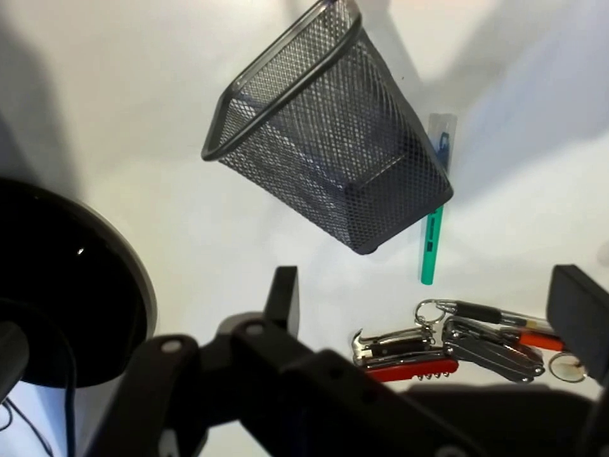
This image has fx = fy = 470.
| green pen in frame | Yes |
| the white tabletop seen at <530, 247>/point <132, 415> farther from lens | The white tabletop seen at <530, 247> |
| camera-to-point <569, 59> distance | 27.1cm |
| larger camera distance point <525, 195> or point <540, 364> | Point <540, 364> |
